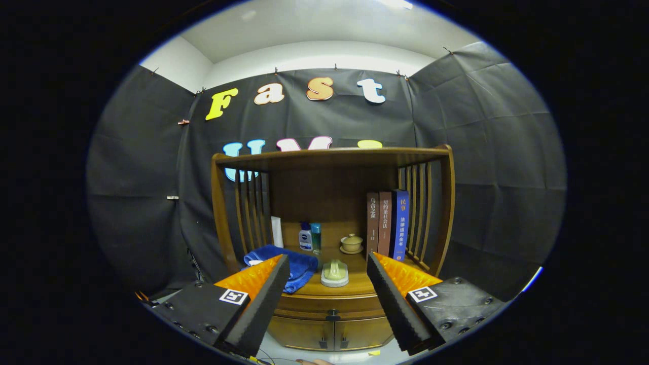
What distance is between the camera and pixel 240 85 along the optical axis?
92.2 centimetres

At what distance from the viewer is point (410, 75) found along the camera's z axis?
910 millimetres

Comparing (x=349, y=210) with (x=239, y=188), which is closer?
(x=239, y=188)

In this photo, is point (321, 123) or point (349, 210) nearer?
point (349, 210)

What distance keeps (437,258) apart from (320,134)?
34.70 inches

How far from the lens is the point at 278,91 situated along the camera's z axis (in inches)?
36.12

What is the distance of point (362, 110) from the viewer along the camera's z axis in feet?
2.983

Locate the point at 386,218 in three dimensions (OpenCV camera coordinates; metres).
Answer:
(0.181, 0.105, 0.490)

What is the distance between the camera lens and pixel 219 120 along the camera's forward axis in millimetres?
934

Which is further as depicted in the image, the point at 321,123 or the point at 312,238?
the point at 321,123

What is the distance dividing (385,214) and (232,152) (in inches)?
39.42

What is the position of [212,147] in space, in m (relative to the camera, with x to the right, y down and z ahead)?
(-0.828, -0.343, 0.944)

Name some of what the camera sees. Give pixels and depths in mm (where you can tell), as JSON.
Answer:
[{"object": "white tube", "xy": [277, 232], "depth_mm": 593}, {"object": "wooden cabinet", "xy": [228, 213]}, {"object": "soap dish", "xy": [335, 274], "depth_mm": 378}, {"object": "saucer", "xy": [352, 251], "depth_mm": 567}, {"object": "top shelf", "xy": [329, 154], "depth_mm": 333}, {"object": "countertop", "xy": [355, 284], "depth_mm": 373}]

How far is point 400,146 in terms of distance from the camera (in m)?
0.913

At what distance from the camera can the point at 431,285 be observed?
64 millimetres

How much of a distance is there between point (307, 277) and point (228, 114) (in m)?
1.250

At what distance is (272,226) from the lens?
0.604m

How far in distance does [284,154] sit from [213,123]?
1100 millimetres
